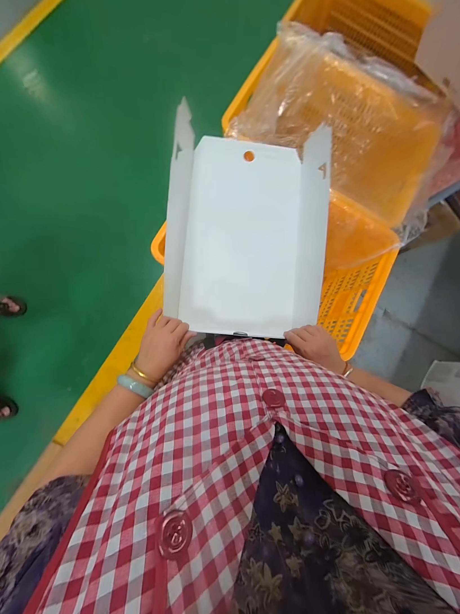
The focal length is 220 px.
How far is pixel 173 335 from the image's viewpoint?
40.0cm

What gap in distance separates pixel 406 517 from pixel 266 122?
95.1 centimetres

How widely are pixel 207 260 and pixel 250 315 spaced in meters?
0.19

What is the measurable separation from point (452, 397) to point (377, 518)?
60.97 inches

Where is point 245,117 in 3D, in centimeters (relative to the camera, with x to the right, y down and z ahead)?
(4.8, -56.8, 65.8)

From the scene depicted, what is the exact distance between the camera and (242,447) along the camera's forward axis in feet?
0.65

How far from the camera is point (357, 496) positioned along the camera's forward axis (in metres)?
0.17

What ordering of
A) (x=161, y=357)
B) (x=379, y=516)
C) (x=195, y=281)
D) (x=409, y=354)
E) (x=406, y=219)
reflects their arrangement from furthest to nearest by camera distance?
(x=409, y=354) → (x=406, y=219) → (x=195, y=281) → (x=161, y=357) → (x=379, y=516)

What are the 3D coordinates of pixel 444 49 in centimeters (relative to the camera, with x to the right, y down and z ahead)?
(57.1, -68.6, 58.5)

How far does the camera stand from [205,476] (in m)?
0.18

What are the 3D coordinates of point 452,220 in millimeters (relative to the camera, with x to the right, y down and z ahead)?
(1077, -420, 1062)

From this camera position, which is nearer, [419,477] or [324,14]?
[419,477]

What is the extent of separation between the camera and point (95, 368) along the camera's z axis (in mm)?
1181

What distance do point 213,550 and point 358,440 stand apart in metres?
0.15

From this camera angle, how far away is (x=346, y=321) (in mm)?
676

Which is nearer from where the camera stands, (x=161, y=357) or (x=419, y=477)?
(x=419, y=477)

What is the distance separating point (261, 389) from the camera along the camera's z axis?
0.24 meters

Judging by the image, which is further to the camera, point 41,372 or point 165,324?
point 41,372

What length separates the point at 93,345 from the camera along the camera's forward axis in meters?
1.18

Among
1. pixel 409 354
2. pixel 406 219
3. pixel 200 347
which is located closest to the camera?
pixel 200 347

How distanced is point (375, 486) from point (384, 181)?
0.93 meters

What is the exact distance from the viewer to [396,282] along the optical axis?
1.44 meters

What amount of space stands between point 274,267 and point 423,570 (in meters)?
0.54
